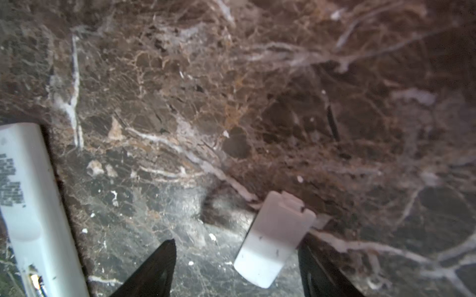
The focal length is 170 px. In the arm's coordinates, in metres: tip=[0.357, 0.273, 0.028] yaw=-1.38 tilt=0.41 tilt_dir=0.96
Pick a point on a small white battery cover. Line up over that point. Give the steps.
Small white battery cover: pixel (281, 225)
Spot straight below the gripper: (239, 236)
Gap right in the picture ≈ 0.025 m
Gap up in the picture ≈ 0.014 m
Picture right, in the arm's axes = (cos(yaw), sin(yaw)) = (cos(-1.38), sin(-1.38)) = (0.190, -0.982)
Picture up, in the arm's axes = (-sin(yaw), cos(yaw)) = (0.982, 0.190)
Move = gap right * picture right + gap up * picture up = 0.025 * (0.190, -0.982) + 0.014 * (0.982, 0.190) = (0.018, -0.022) m
New position = tip + move = (0.357, 0.273) + (0.018, -0.022) = (0.375, 0.251) m
Length of the move = sqrt(0.018^2 + (-0.022)^2) = 0.028 m
Lined up before moving (within 0.02 m)? 0.028 >= 0.02, so no
